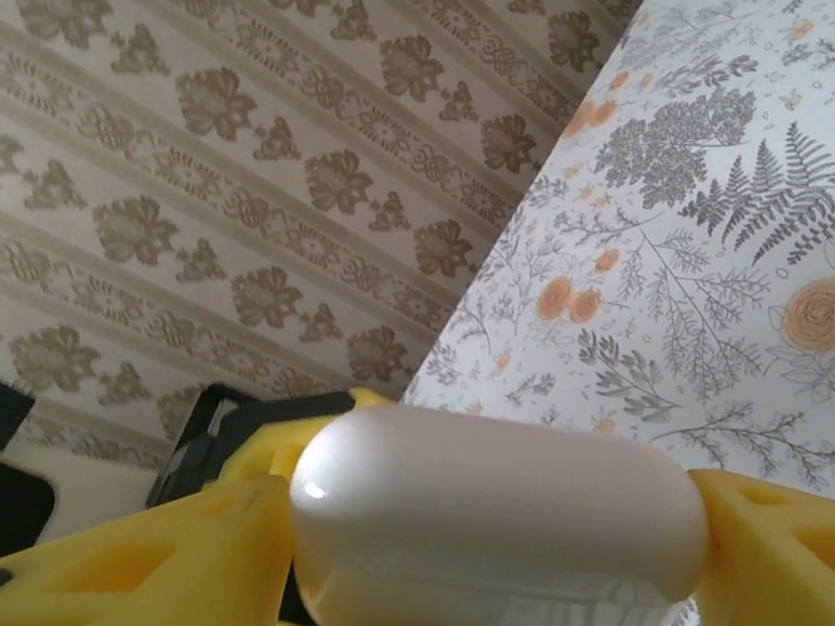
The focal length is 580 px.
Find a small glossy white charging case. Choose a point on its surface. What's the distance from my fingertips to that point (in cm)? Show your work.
Where the fingertips would meet: at (486, 500), depth ≈ 9.3 cm
Small glossy white charging case: at (460, 524), depth ≈ 7.3 cm
Forward = object depth - fingertip depth = 7.3 - 9.3 = -2.0 cm
Right of the fingertips ≈ -0.4 cm
Down from the fingertips ≈ -0.5 cm
Straight-line distance = √(forward² + right² + down²) = √((-2.0)² + (-0.4)² + (-0.5)²) = 2.1 cm
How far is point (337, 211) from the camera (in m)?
0.608
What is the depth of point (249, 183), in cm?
56.9
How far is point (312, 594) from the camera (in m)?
0.080
